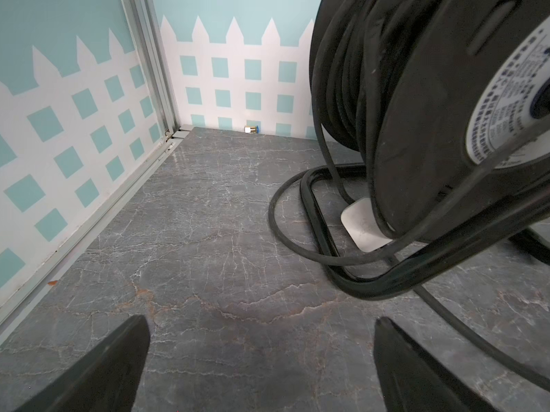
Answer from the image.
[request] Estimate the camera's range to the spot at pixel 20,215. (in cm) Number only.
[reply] 22.4
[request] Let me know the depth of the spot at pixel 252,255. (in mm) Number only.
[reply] 235
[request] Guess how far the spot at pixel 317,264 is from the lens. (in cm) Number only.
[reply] 23.1
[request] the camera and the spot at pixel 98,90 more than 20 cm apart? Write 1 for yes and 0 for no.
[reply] 1
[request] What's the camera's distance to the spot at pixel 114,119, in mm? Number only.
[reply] 329
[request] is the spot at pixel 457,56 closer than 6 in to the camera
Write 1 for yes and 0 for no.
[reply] 1
